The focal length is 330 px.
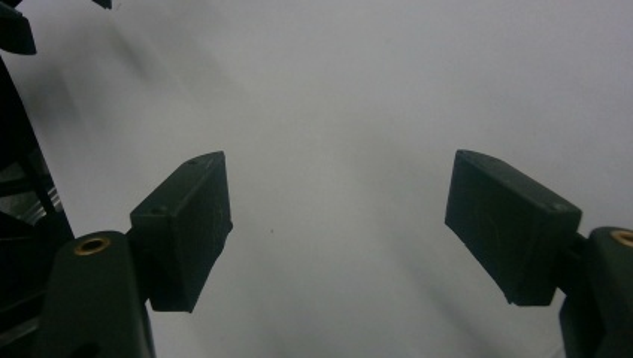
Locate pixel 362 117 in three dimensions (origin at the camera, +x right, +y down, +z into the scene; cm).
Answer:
(2.8, -3.7, 19.0)

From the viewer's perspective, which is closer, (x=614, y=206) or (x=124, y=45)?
(x=614, y=206)

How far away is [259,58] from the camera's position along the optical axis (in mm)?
234

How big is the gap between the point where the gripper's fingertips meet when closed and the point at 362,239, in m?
0.06

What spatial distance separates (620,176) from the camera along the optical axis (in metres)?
0.14

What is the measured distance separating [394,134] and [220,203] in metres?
0.12

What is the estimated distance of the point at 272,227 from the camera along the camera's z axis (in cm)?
18.3

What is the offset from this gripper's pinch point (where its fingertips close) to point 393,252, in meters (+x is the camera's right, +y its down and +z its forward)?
(0.029, 0.027, 0.045)

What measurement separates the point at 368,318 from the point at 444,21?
176 millimetres

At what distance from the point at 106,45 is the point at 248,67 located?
0.570ft

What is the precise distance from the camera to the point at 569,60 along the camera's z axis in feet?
0.54

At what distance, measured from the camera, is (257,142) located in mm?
207

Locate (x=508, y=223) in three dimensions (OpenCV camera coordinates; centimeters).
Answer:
(4.8, 1.1, 8.0)

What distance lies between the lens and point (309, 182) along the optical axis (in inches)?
7.30

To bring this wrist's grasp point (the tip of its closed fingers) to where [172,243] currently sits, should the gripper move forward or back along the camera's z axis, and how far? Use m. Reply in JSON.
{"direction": "back", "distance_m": 0.041}

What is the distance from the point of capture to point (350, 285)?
158 millimetres

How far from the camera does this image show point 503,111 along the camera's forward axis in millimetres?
165

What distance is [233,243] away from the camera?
18.7 cm

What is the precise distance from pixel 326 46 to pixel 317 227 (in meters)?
0.12

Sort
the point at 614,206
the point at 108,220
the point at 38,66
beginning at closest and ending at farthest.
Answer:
the point at 614,206 → the point at 108,220 → the point at 38,66

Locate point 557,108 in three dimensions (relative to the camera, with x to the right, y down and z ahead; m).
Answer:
(0.119, -0.035, 0.157)

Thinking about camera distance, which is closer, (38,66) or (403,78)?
(403,78)

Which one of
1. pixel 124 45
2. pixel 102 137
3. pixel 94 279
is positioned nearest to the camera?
pixel 94 279

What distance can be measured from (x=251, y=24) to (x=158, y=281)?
22.8cm

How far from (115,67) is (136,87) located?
0.04m

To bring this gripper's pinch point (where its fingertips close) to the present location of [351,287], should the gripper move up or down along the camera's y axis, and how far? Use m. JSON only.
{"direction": "down", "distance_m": 0.044}
